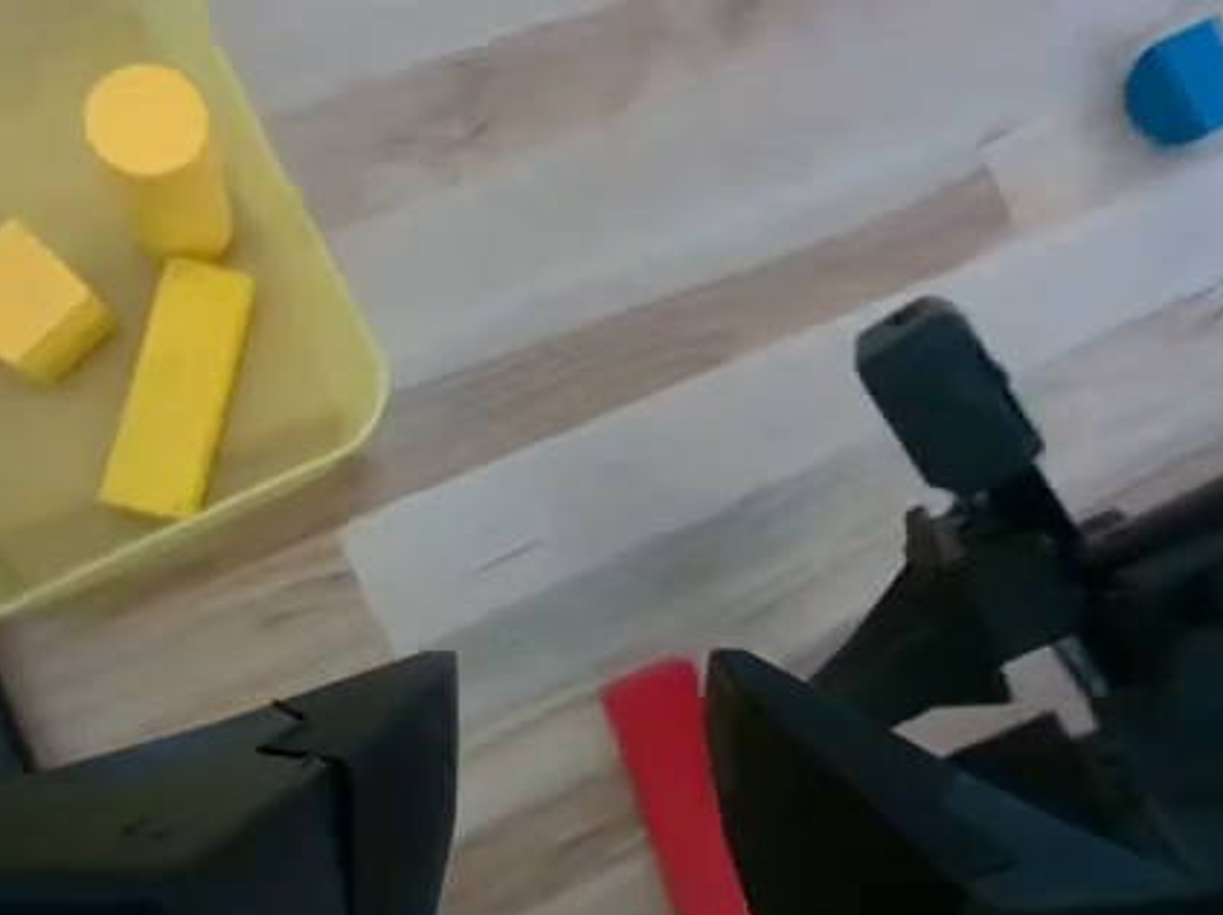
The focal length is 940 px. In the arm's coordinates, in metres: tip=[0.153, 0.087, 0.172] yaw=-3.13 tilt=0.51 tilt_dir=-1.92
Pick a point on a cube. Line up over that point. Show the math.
Cube: at (18, 300)
Going straight down, the gripper lands at: (414, 670)
Offset right in the picture ≈ -0.111 m
Offset up in the picture ≈ 0.099 m
Picture right, in the arm's axes = (cos(yaw), sin(yaw)) = (cos(-3.13), sin(-3.13)) = (-1.000, -0.012)
Picture up, in the arm's axes = (-sin(yaw), cos(yaw)) = (0.012, -1.000)
Move = offset right × picture right + offset up × picture up = -0.111 × (-1.000, -0.012) + 0.099 × (0.012, -1.000) = (0.112, -0.098) m
Goal = tip + move = (0.153, 0.087) + (0.112, -0.098) = (0.265, -0.011) m
Length of the move = √(0.112² + (-0.098)²) = 0.149 m
Lined up before moving (within 0.02 m)? 0.149 ≥ 0.02, so no
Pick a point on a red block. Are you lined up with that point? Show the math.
Red block: at (652, 698)
Going straight down, the gripper lands at: (414, 670)
Offset right in the picture ≈ 0.076 m
Offset up in the picture ≈ -0.009 m
Picture right, in the arm's axes = (cos(yaw), sin(yaw)) = (cos(-3.13), sin(-3.13)) = (-1.000, -0.012)
Picture up, in the arm's axes = (-sin(yaw), cos(yaw)) = (0.012, -1.000)
Move = offset right × picture right + offset up × picture up = 0.076 × (-1.000, -0.012) + (-0.009) × (0.012, -1.000) = (-0.076, 0.008) m
Goal = tip + move = (0.153, 0.087) + (-0.076, 0.008) = (0.077, 0.095) m
Length of the move = √((-0.076)² + 0.008²) = 0.076 m
Lined up (within 0.02 m)? 0.076 ≥ 0.02, so no
